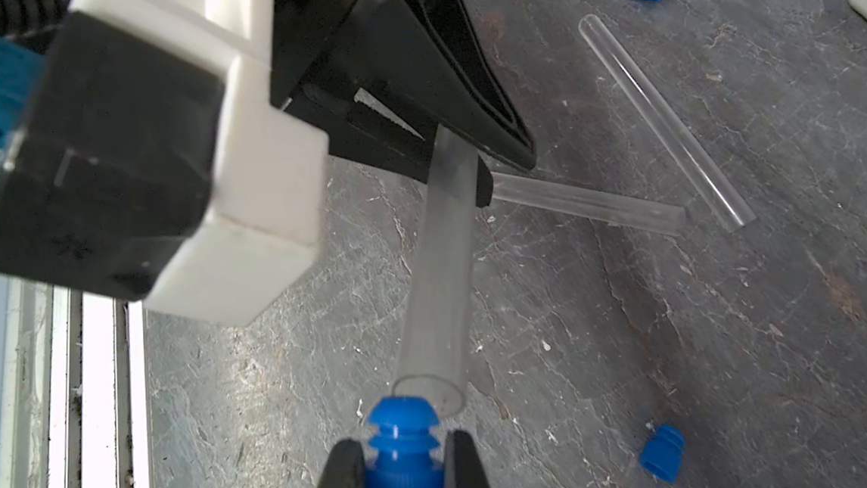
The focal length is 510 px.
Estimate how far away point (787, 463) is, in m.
0.24
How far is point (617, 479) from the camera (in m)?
0.24
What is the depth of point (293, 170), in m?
0.09
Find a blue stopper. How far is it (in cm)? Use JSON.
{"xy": [404, 478], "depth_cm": 8.8}
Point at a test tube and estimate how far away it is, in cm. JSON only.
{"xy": [731, 210], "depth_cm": 28.2}
